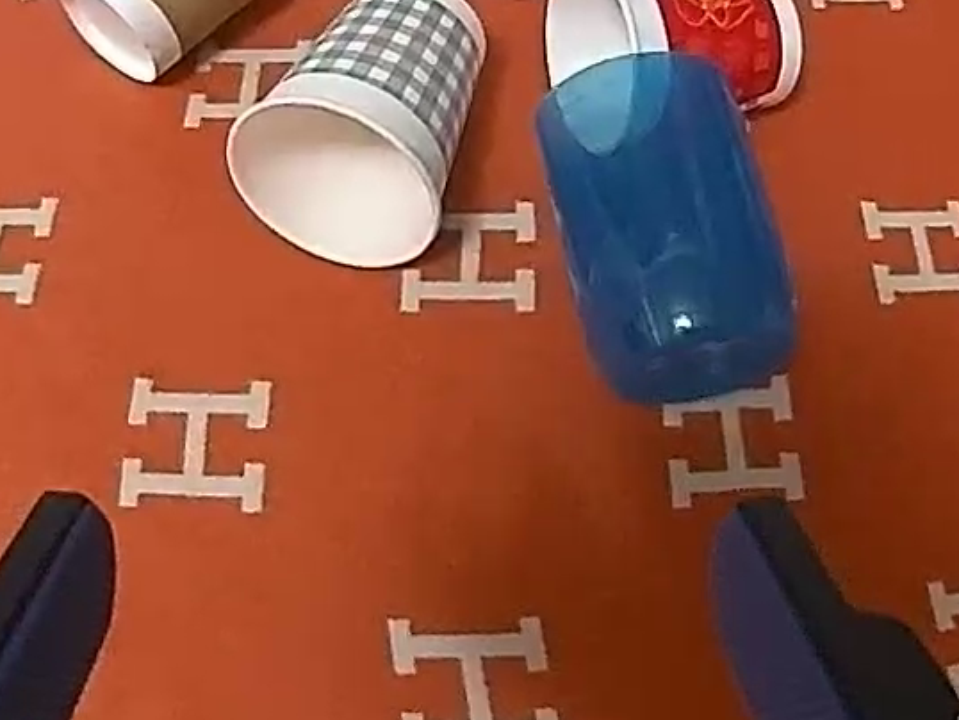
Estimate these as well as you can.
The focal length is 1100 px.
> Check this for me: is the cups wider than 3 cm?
Yes
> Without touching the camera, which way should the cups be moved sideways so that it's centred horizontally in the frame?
left
